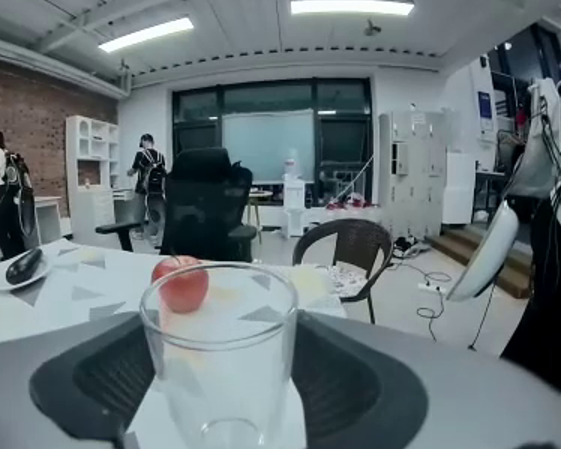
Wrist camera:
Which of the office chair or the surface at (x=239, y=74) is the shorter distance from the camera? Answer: The office chair.
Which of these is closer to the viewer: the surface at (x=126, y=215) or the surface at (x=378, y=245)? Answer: The surface at (x=378, y=245).
